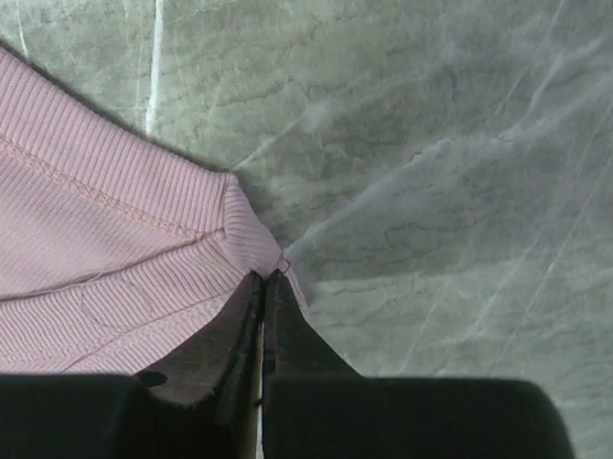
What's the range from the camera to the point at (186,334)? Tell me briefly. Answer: From where the picture was taken, the point at (186,334) is about 0.159 metres away.
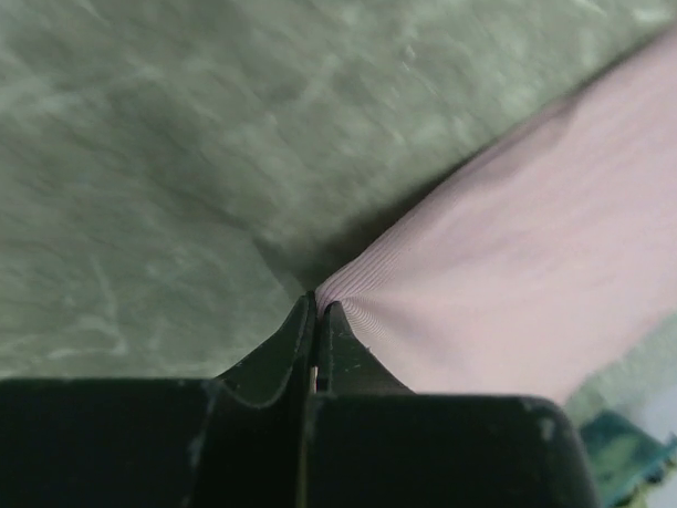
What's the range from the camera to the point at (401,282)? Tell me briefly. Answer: From where the picture was taken, the point at (401,282) is about 0.193 metres away.
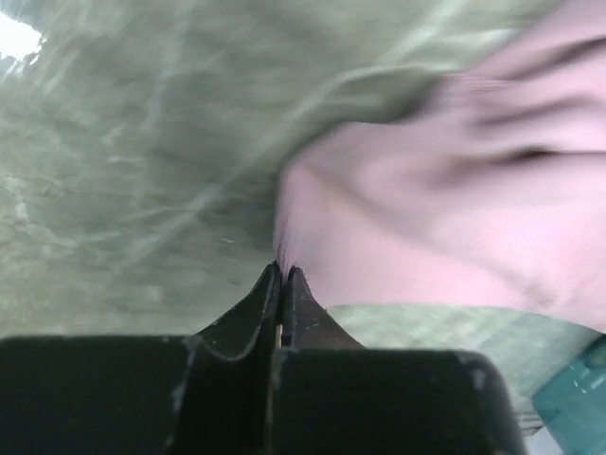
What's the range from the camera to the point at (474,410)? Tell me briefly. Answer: From where the picture was taken, the point at (474,410) is about 0.030 metres away.
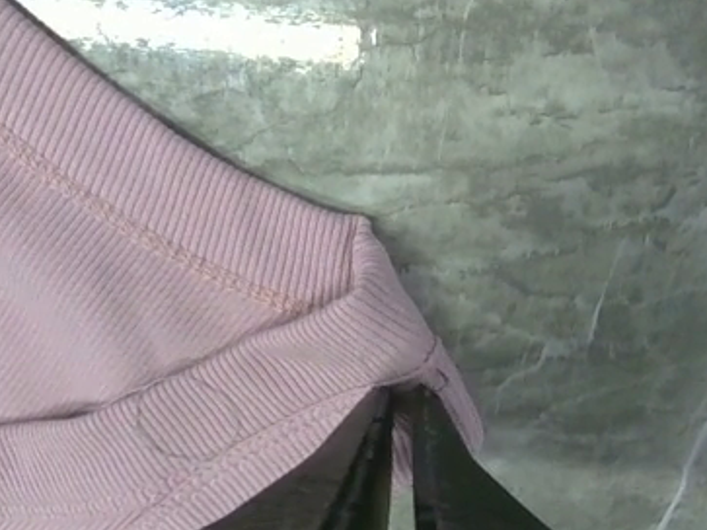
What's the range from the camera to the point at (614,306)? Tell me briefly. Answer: From where the picture was taken, the point at (614,306) is about 0.144 metres away.
